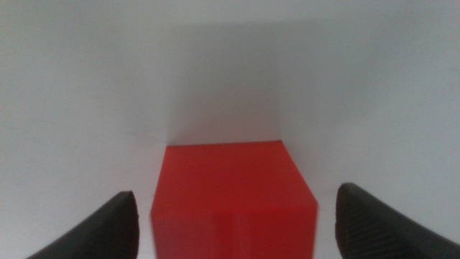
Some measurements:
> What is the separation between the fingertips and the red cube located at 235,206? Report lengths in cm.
1.4 cm
